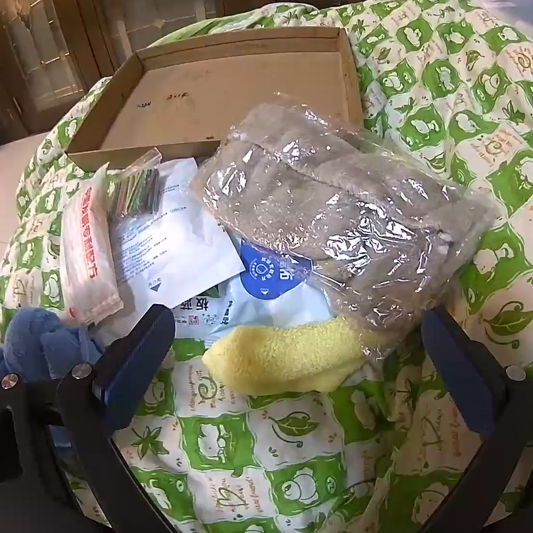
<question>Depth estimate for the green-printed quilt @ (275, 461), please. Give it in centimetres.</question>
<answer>12.9cm</answer>
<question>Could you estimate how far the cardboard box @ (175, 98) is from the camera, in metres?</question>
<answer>0.314m</answer>
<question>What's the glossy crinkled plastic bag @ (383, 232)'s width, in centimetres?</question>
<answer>9.5cm</answer>
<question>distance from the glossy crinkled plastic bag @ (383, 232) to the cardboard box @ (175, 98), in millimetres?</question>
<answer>295mm</answer>
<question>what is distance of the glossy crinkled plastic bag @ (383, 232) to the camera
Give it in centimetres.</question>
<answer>15.2cm</answer>
